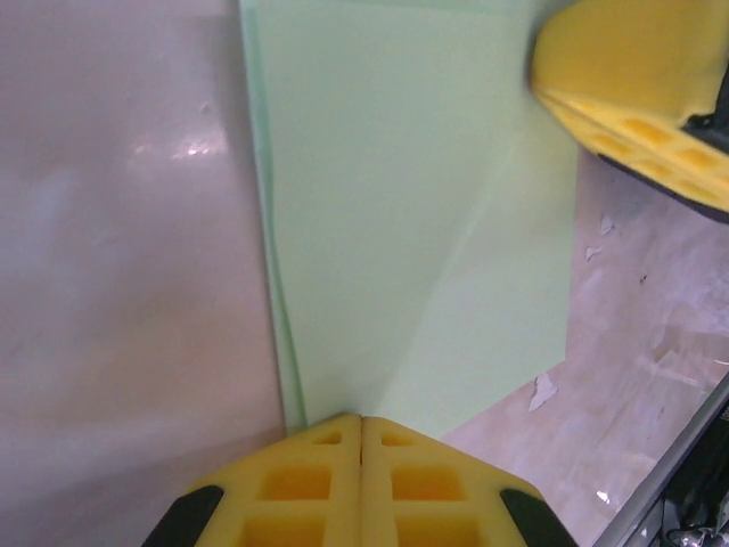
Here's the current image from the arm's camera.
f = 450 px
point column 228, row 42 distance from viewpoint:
65 mm
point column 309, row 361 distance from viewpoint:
85 mm
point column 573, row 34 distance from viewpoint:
95 mm
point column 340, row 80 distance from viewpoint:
77 mm
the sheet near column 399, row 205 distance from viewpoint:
90 mm
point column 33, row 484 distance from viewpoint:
61 mm
